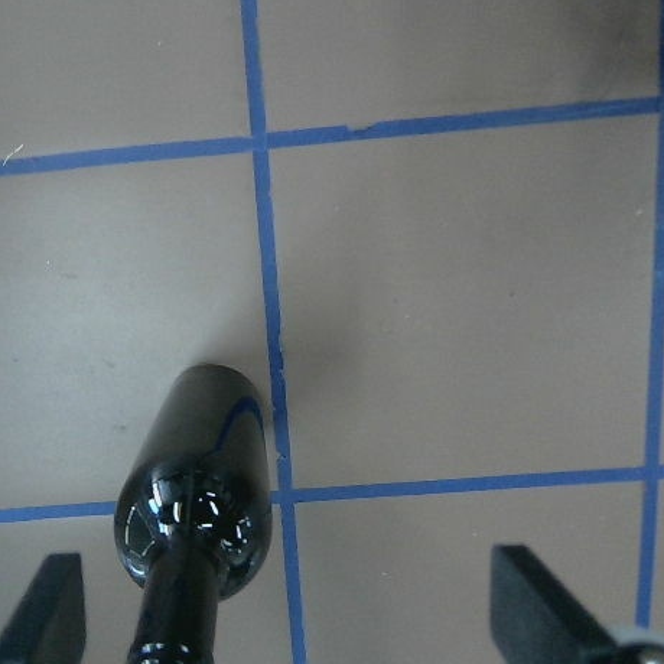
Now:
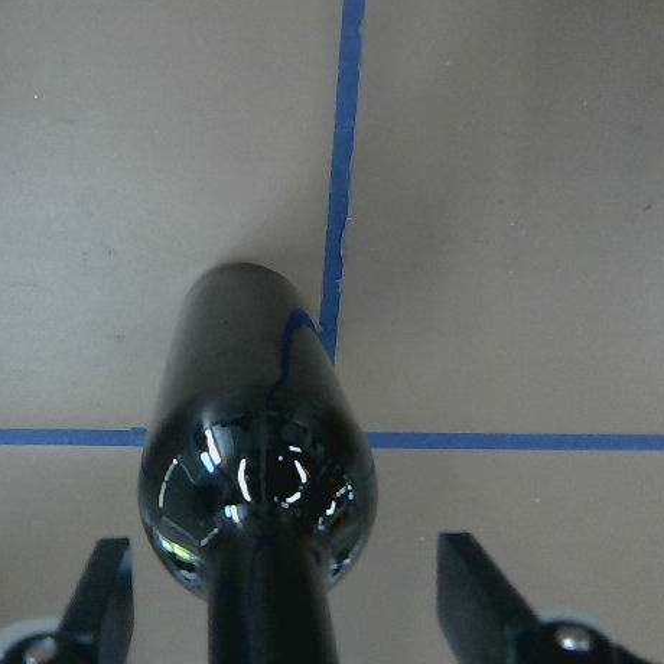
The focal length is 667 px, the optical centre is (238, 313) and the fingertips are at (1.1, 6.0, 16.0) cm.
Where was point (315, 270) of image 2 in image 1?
[263, 365]
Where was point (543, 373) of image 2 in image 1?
[456, 429]
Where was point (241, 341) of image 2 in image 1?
[182, 423]
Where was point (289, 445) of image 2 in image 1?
[207, 491]
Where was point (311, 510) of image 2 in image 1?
[218, 533]
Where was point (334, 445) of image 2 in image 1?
[239, 491]
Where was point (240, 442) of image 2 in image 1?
[174, 491]
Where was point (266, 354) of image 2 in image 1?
[197, 431]
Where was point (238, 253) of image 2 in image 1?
[203, 357]
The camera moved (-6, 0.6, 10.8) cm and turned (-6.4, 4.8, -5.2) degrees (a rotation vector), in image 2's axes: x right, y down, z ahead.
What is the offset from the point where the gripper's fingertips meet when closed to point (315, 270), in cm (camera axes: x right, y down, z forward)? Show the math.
In image 1: (263, 365)
Lens distortion: small
Corrected for the turn = (263, 365) rotated by (6.4, -4.8, 5.2) degrees = (206, 290)
Disparity in x = 206 - 315 = -109 px
Pixels from centre = 206 - 238 = -32 px
Depth = (focal length * move right - pixels from centre * move ahead) / disparity = (667 * (-6) - (-32) * 10.8) / (-109) = (-4002 - (-345.6)) / (-109) = -3656.4 / (-109) = 33.5 cm
Right of the camera = (x - centre x) * depth / focal length = (315 - 238) * 33.5 / 667 = 3.9 cm
Down from the camera = (y - centre y) * depth / focal length = (270 - 313) * 33.5 / 667 = -2.2 cm
From the fingertips = (right, down, depth) - fingertips = (3.9, -2.2, 33.5) - (1.1, 6.0, 16.0) = (2.8, -8.2, 17.5) cm
Between the fingers? no
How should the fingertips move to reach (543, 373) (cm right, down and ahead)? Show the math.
In image 1: (456, 429)
Lens distortion: small
Corrected for the turn = (456, 429) rotated by (6.4, -4.8, 5.2) degrees = (385, 368)
Disparity in x = 385 - 543 = -158 px
Pixels from centre = 385 - 238 = 147 px
Depth = (focal length * move right - pixels from centre * move ahead) / disparity = (667 * (-6) - 147 * 10.8) / (-158) = (-4002 - 1587.6) / (-158) = -5589.6 / (-158) = 35.4 cm
Right of the camera = (x - centre x) * depth / focal length = (543 - 238) * 35.4 / 667 = 16.2 cm
Down from the camera = (y - centre y) * depth / focal length = (373 - 313) * 35.4 / 667 = 3.2 cm
From the fingertips = (right, down, depth) - fingertips = (16.2, 3.2, 35.4) - (1.1, 6.0, 16.0) = (15.1, -2.8, 19.4) cm
Between the fingers? no
